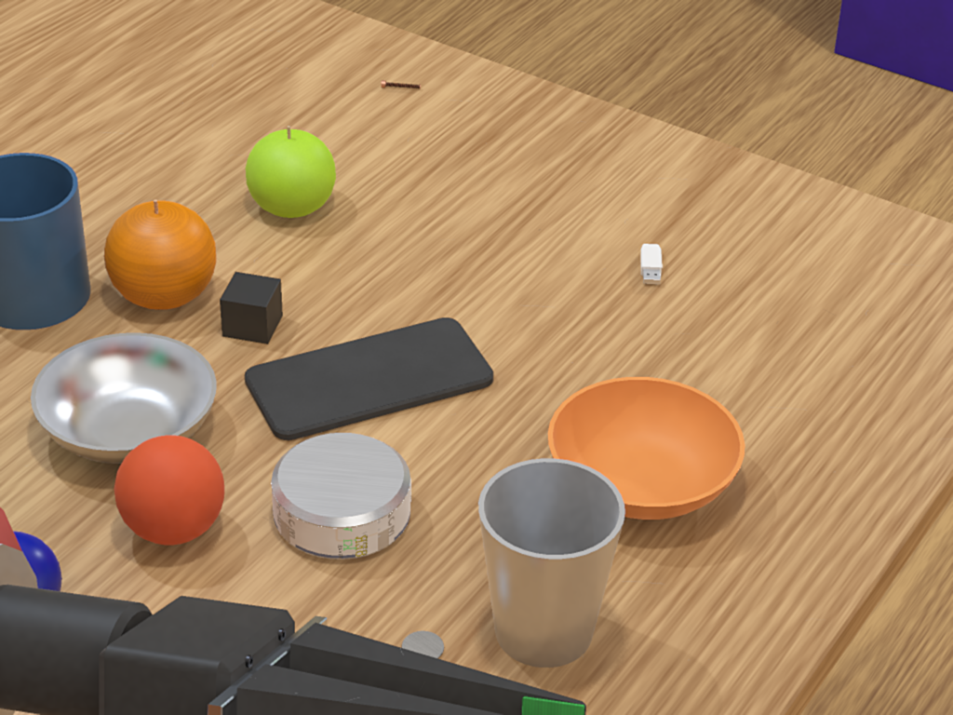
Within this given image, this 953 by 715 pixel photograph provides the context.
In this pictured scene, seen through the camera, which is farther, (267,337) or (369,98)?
(369,98)

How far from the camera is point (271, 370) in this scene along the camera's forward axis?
1.359m

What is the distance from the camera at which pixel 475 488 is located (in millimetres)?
1285

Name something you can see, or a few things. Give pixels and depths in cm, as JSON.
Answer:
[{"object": "bowl", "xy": [650, 442], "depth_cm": 131.6}, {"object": "phone", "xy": [367, 378], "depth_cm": 135.4}]

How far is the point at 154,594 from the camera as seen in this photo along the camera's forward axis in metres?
1.206

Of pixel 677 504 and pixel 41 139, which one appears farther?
pixel 41 139

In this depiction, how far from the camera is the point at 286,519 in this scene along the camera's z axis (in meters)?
1.225

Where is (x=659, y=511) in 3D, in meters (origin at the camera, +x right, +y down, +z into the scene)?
(0.111, 0.093, 1.227)

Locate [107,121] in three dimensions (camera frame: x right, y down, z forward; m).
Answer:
(-0.292, -0.187, 1.608)

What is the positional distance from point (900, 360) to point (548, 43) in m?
1.907

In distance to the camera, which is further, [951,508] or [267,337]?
[951,508]

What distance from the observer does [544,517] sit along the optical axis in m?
1.177

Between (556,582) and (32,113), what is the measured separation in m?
0.716

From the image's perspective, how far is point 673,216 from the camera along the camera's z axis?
152.3 centimetres

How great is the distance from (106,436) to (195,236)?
0.161m

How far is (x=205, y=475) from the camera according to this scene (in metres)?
1.208

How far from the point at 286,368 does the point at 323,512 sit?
6.85 inches

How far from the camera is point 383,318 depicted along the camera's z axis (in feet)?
4.653
